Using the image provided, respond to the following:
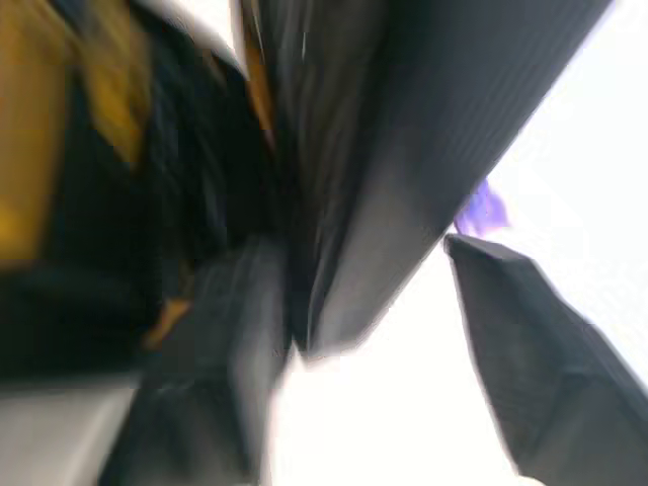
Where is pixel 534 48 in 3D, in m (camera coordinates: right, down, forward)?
(0.036, -0.033, 0.067)

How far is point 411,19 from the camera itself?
6.6 centimetres

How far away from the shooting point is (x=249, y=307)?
63mm

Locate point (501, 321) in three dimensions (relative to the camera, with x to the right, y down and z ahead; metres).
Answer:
(0.032, 0.014, 0.072)

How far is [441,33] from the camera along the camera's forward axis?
0.067 m

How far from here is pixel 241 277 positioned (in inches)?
2.70

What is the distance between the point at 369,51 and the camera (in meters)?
0.070

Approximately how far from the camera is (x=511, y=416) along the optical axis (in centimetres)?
6.8

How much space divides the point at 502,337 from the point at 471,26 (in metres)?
0.054

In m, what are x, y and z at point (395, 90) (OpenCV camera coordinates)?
(0.013, -0.028, 0.072)

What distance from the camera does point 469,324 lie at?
0.272 ft

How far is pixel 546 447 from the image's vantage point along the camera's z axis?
0.062 meters

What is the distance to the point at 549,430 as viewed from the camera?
2.41 inches
